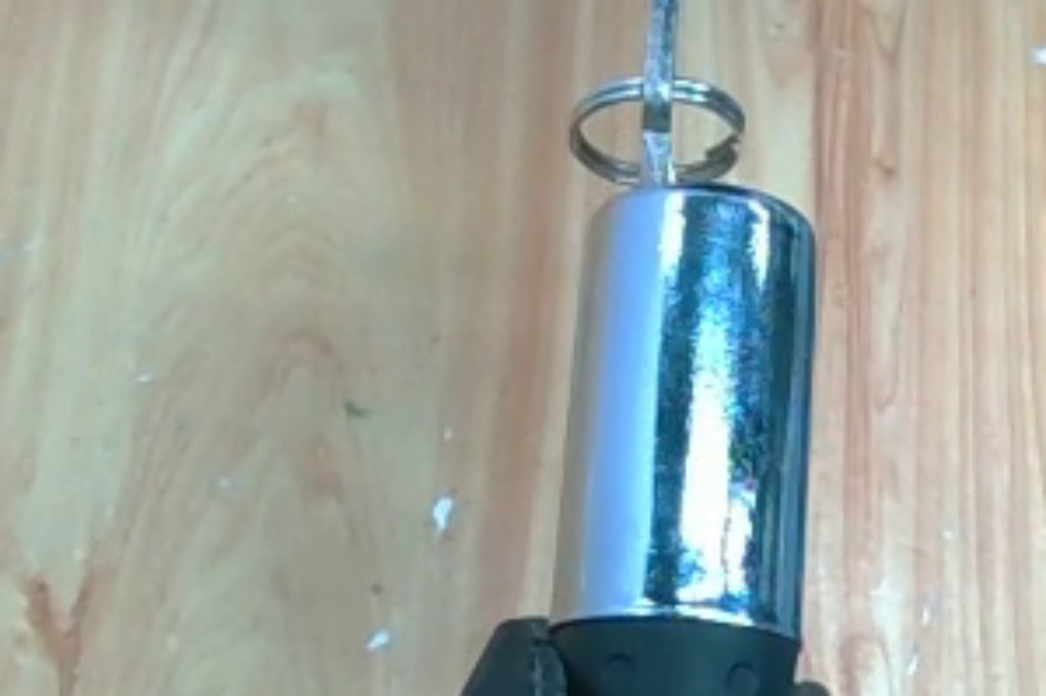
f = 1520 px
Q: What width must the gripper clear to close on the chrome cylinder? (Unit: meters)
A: 0.020 metres
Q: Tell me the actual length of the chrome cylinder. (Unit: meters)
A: 0.037 metres
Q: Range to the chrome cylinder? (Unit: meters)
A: 0.128 metres
